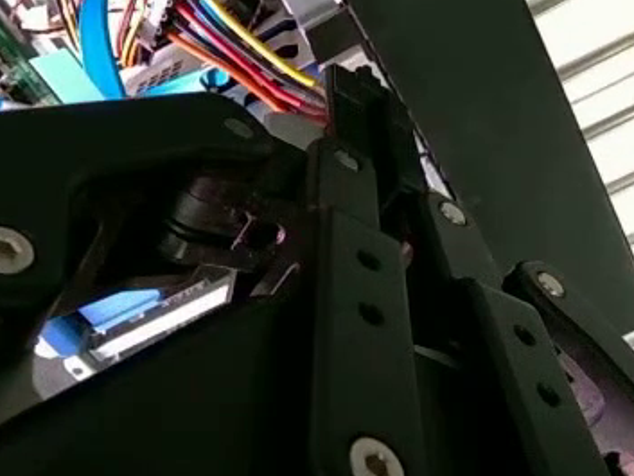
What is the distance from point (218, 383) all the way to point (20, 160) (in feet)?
0.113

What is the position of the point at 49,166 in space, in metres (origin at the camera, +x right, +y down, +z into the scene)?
(-0.032, -0.009, 0.083)

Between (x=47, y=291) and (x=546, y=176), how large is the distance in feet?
0.481

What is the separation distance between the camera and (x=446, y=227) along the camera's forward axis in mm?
123

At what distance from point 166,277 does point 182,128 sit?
23 millimetres

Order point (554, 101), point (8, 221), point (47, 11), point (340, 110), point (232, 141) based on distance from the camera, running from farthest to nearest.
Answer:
point (47, 11) → point (554, 101) → point (340, 110) → point (232, 141) → point (8, 221)

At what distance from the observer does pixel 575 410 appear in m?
0.088

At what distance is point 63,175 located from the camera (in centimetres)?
8.3

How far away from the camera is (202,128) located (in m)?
0.107

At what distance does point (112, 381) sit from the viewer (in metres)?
0.071

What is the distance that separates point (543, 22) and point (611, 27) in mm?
35

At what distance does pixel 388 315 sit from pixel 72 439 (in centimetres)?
3.9

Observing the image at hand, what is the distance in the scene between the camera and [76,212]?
0.085 m

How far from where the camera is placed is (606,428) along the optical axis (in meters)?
0.111

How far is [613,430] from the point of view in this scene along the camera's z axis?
11.0 cm

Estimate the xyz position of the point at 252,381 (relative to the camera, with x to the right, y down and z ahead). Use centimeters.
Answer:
(-0.7, 1.5, 7.9)

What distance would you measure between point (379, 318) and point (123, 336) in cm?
16.9

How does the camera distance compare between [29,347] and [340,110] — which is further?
[340,110]

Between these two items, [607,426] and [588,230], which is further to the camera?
[588,230]

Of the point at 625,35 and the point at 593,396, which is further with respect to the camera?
the point at 625,35

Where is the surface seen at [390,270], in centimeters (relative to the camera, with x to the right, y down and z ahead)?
(1.0, 0.4, 9.6)

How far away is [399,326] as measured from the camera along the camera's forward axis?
0.086 metres

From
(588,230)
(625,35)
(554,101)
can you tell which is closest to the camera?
(554,101)
